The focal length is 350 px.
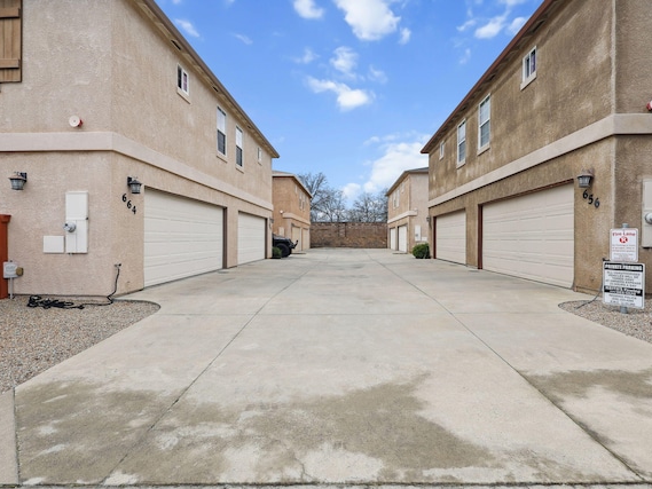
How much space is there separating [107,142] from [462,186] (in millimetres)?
11789

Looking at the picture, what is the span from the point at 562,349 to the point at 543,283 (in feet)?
17.9

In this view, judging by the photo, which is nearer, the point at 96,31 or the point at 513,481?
the point at 513,481

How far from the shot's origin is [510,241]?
33.6 ft

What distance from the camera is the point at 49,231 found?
663 centimetres

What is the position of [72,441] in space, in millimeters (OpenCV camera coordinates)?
(-1602, 1247, 2222)

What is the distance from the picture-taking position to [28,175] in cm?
662

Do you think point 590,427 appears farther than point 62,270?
No

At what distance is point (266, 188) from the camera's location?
1799cm

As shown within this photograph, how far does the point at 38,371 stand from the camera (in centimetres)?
339

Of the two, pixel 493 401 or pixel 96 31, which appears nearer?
pixel 493 401

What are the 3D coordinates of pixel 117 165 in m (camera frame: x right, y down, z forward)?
(-4.03, -1.53, 6.78)

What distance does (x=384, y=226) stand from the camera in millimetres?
36302

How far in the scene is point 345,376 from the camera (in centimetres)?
320

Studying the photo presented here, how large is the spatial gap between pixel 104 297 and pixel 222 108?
7777 millimetres

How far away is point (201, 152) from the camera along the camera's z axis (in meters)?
10.3

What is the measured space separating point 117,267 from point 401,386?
611cm

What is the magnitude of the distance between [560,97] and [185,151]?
909 centimetres

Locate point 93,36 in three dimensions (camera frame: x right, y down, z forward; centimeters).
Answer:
(-434, -389, 655)

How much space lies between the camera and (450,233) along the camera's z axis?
15.8m

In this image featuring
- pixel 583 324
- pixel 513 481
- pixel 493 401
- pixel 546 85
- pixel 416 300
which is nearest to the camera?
pixel 513 481

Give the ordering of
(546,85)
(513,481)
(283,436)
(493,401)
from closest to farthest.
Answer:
1. (513,481)
2. (283,436)
3. (493,401)
4. (546,85)

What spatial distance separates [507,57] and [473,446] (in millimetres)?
10903
